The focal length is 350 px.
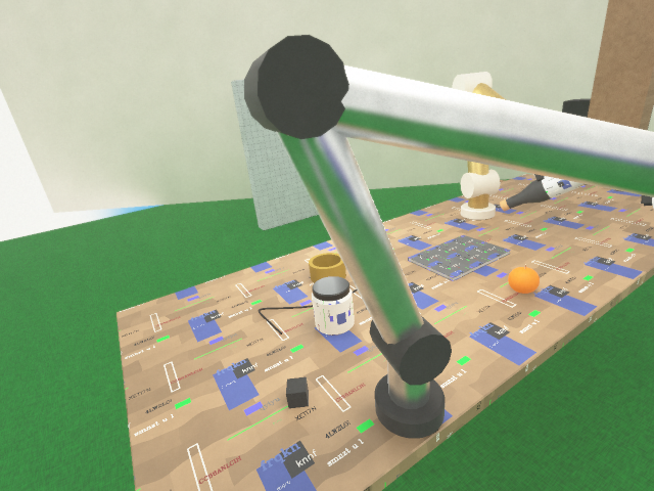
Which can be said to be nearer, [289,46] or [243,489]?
[289,46]

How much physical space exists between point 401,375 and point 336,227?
212 millimetres

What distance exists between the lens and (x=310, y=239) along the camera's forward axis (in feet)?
9.743

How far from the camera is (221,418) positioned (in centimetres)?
54.5

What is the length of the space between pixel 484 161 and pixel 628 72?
5.640 ft

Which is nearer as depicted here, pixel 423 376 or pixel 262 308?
pixel 423 376

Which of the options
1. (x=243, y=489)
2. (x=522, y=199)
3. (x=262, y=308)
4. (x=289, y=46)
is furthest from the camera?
(x=522, y=199)

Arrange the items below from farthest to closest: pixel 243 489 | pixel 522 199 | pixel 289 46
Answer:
pixel 522 199 → pixel 243 489 → pixel 289 46

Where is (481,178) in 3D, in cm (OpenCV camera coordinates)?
(51.4, -22.2, 115.7)

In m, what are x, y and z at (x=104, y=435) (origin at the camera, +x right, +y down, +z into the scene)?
(-0.859, 0.733, 1.346)

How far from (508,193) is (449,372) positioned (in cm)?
109.0

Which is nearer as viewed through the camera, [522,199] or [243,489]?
[243,489]

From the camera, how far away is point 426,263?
0.926 metres

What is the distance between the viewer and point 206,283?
0.970m

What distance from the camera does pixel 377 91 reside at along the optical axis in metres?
0.292

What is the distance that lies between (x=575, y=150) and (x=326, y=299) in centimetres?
46.3

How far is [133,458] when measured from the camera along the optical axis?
49.7cm

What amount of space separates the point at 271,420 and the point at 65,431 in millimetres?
1360

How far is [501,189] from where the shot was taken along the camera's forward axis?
1.491 m

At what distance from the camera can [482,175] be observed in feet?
3.811

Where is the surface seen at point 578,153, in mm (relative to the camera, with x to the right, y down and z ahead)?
(226, -82, 313)

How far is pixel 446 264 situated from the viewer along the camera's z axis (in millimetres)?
910

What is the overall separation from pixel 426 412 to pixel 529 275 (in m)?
0.431
